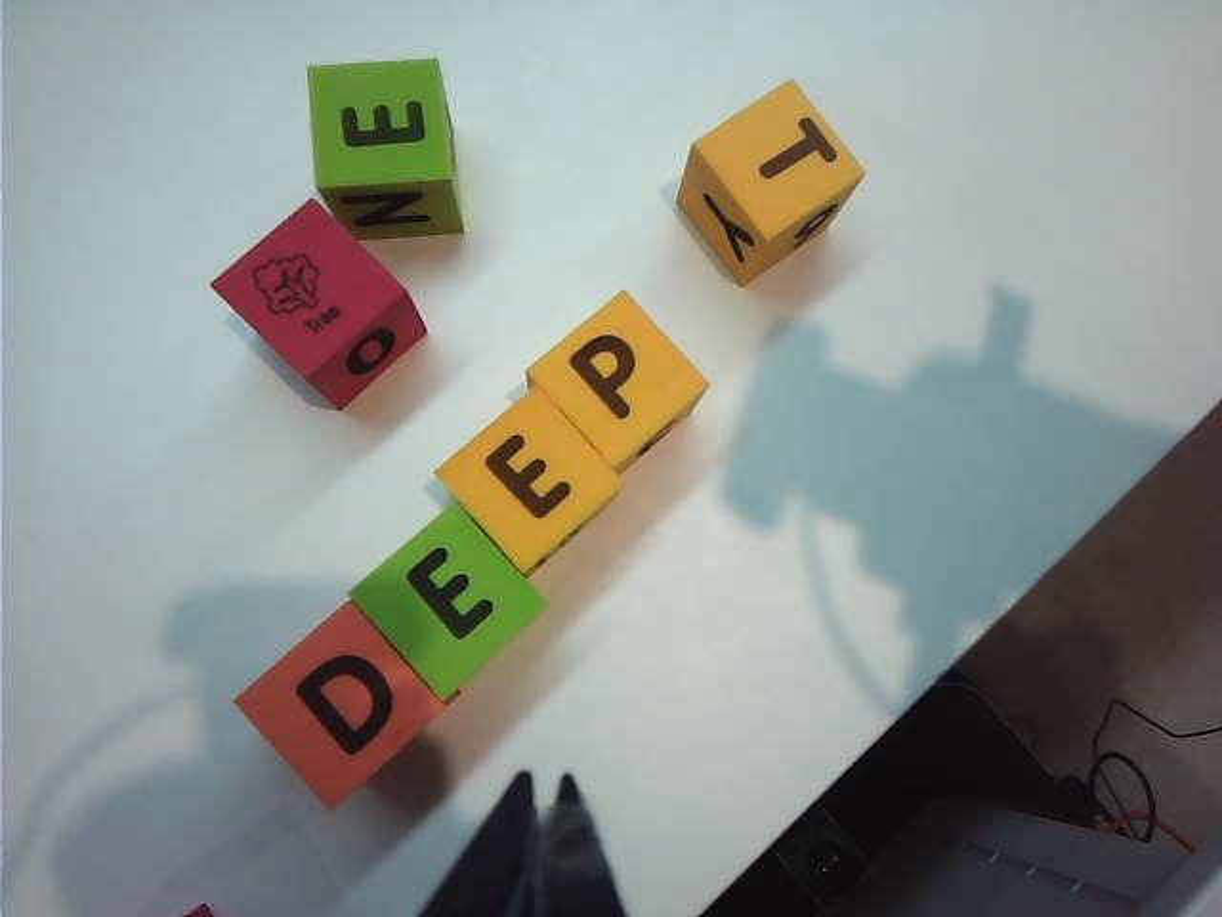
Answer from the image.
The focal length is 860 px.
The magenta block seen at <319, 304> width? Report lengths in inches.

2.7 inches.

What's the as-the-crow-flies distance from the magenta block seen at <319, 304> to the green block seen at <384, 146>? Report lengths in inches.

2.7 inches.

